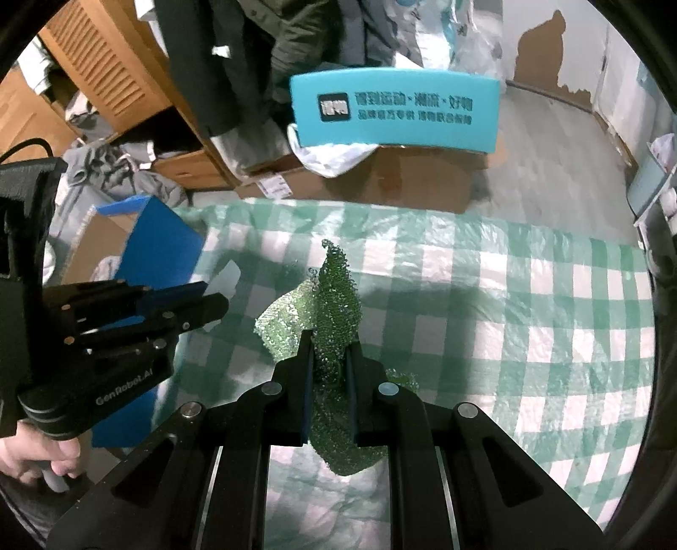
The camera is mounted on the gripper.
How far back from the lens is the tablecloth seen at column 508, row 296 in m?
around 0.210 m
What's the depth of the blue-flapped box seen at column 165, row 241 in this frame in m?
around 0.264 m
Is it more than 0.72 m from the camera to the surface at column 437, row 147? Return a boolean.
false
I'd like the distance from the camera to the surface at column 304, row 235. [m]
around 0.286 m
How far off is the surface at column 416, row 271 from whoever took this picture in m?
around 0.245 m
